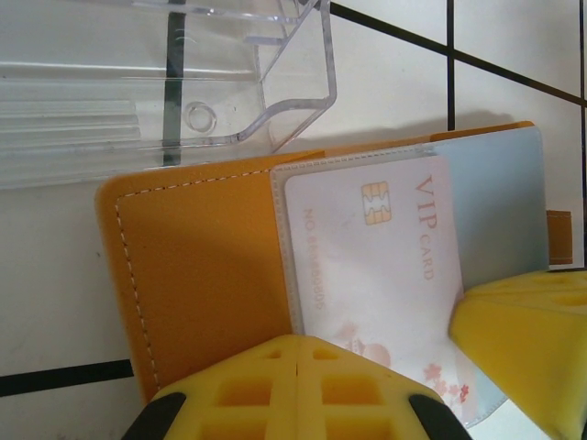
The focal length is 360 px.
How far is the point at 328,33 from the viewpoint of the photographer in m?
0.109

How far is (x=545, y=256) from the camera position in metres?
0.136

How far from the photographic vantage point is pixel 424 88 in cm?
12.8

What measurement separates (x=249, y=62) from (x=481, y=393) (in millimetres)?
127

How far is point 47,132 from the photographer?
0.242ft

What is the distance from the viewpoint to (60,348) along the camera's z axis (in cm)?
7.5

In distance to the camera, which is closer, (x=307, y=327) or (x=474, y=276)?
(x=307, y=327)

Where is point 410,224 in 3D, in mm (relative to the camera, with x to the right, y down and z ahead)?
(34, 1, 103)

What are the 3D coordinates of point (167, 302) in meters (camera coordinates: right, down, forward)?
(-0.027, 0.017, 0.078)

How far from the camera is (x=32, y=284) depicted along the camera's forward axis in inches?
2.86

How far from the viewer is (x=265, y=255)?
86 millimetres

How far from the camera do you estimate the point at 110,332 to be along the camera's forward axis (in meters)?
0.079

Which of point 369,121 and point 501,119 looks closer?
point 369,121

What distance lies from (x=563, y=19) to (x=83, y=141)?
0.217 meters

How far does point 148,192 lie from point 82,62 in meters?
0.031

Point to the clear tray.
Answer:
(165, 82)

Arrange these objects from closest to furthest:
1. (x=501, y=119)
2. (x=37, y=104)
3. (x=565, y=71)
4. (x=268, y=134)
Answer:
(x=37, y=104)
(x=268, y=134)
(x=501, y=119)
(x=565, y=71)
